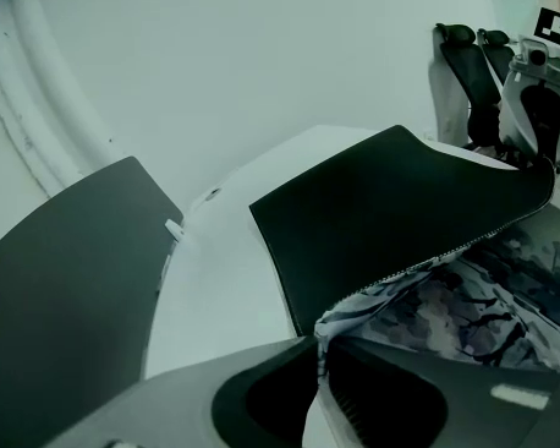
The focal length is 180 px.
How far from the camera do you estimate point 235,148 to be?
2.456 feet

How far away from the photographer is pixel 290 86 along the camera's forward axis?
0.695 m

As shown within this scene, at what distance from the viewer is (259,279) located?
0.220 meters

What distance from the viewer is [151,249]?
1.255ft

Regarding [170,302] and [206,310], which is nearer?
[206,310]

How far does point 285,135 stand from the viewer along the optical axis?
775 mm

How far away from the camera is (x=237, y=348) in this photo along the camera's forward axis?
16.4cm

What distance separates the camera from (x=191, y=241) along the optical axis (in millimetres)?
439

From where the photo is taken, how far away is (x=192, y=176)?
748mm

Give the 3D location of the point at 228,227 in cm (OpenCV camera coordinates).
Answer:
(-10.7, 0.5, 38.4)

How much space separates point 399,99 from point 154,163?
122.6 cm

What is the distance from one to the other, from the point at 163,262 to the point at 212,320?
268 millimetres

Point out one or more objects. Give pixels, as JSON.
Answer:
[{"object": "mat", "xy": [402, 207]}]

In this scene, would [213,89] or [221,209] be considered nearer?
[221,209]

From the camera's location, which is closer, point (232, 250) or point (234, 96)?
point (232, 250)

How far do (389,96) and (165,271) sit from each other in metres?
1.213

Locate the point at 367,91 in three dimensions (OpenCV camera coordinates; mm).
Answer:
(396, -677, 761)

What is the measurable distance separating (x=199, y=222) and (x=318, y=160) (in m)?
0.350
